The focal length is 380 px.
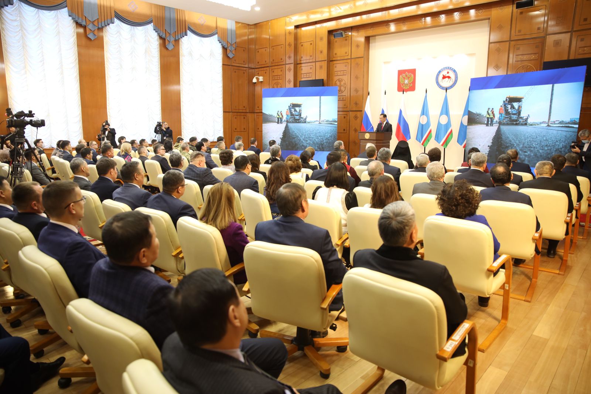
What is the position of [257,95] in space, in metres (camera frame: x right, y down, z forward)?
(-1.53, -4.05, 15.05)

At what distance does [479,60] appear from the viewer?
9.80 m

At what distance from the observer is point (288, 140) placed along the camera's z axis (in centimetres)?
1282

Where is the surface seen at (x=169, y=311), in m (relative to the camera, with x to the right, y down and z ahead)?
(-0.39, 0.35, 1.17)

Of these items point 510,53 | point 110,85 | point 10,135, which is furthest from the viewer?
point 110,85

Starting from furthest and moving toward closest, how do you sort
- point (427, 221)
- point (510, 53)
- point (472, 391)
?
point (510, 53), point (427, 221), point (472, 391)

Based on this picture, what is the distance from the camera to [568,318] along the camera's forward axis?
320 centimetres

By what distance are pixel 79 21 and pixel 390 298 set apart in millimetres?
12710

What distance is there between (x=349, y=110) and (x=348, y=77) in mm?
1077

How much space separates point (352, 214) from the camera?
3.13 metres

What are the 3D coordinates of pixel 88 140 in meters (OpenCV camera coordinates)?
(-6.35, -1.74, 11.58)

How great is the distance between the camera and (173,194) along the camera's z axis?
11.6 ft

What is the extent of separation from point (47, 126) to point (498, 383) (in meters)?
12.1

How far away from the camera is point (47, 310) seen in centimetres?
215

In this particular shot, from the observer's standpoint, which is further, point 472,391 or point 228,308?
point 472,391

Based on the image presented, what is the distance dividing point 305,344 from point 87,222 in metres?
2.83

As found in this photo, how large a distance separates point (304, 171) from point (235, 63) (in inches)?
398

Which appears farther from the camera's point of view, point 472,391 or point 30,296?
point 30,296

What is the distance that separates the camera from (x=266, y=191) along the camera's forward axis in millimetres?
4621

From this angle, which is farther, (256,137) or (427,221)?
(256,137)

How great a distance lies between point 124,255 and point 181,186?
1.96 m

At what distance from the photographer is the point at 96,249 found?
2.35 m

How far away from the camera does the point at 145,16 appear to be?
12.2m
